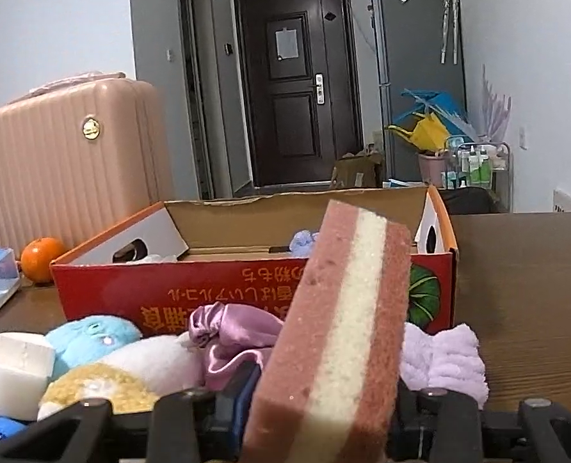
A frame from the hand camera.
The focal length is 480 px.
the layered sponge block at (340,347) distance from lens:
10.4 centimeters
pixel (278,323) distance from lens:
26.9 centimeters
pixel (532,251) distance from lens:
47.7 centimeters
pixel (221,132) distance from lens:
410.9 centimeters
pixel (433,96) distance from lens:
262.9 centimeters
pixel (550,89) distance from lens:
137.8 centimeters
